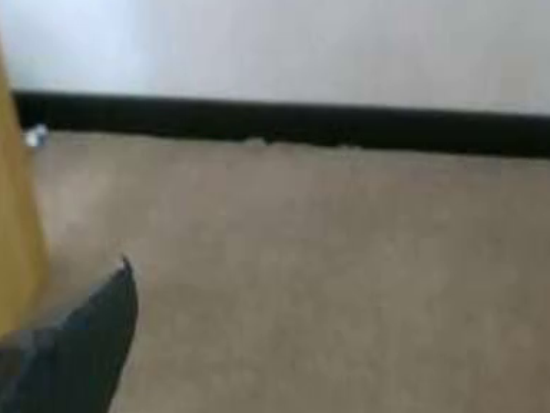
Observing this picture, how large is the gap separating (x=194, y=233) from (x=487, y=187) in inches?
15.70

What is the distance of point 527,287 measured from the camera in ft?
2.572

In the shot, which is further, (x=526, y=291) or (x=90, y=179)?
(x=90, y=179)

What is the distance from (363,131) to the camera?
102.5 centimetres

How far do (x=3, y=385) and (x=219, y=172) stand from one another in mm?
938

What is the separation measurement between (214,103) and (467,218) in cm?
40.6

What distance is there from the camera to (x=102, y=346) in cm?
11.2

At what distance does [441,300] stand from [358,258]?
0.116 m

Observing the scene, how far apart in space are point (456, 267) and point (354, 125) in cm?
26.8

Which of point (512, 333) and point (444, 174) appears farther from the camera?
point (444, 174)

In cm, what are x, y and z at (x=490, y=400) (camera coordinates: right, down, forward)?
(21.5, 14.6, 66.8)

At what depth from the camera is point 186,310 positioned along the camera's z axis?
817 millimetres

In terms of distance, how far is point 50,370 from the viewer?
0.098m

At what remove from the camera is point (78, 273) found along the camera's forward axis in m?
0.890

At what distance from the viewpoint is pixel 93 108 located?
1130 mm

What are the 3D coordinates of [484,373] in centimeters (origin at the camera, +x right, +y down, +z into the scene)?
(21.7, 13.0, 69.4)

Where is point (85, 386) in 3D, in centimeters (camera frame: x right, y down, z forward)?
(-2.8, 2.0, 10.6)

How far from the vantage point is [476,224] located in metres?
0.883

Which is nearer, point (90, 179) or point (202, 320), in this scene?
point (202, 320)

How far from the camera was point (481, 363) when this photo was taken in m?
0.705

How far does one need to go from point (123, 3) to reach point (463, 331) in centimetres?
61.3
